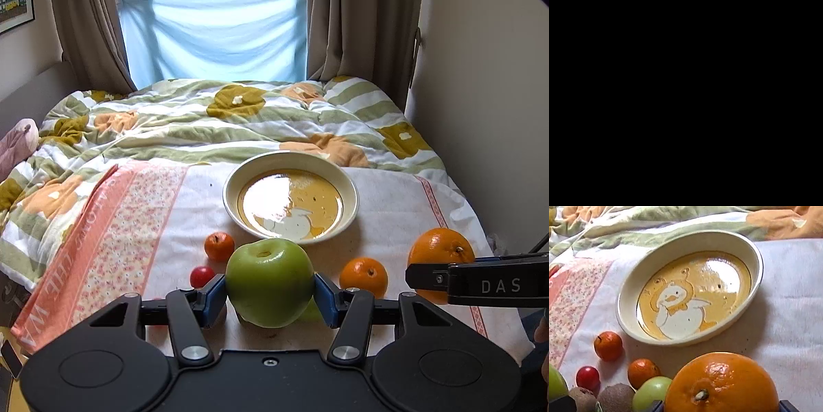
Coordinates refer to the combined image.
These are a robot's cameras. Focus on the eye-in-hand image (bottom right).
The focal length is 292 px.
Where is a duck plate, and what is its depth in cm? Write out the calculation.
Pixel: (755, 259)
Opposite edges: (621, 327), (759, 251)
Span in pixels = sqrt((759 - 621)^2 + (327 - 251)^2) = 158 px
Real span ≈ 19.8 cm
Depth = focal length * real span / span in pixels = 292 * 19.8 / 158 = 36.6 cm
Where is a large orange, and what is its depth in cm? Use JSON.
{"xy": [721, 408], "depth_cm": 11.7}
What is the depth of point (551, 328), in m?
0.456
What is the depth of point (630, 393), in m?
0.295
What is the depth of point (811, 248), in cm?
38.6
